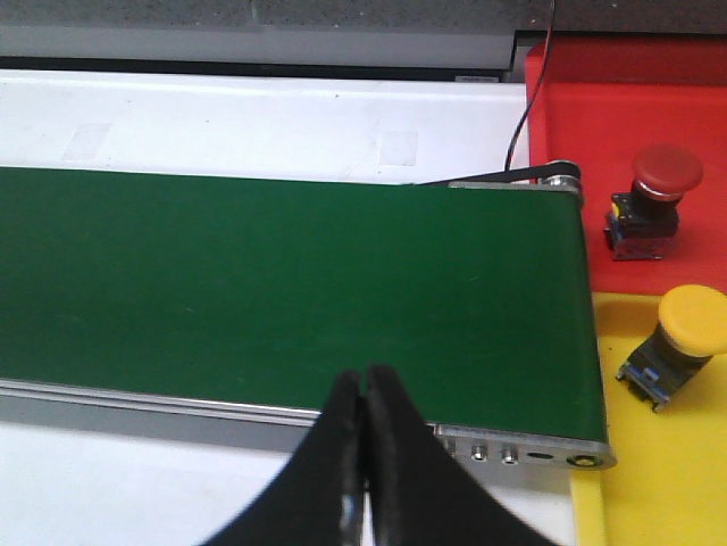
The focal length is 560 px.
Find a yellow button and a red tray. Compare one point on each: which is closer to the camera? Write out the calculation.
Yellow button: at (693, 309), depth ≈ 27.4 cm
Red tray: at (617, 96), depth ≈ 47.9 cm
Comparison: 27.4 < 47.9
Closer: yellow button
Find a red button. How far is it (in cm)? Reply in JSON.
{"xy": [665, 167], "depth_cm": 32.9}
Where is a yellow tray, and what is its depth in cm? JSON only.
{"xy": [662, 495], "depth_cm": 29.7}
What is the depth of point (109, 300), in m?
0.317
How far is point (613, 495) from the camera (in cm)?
29.9
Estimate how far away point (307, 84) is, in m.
0.528
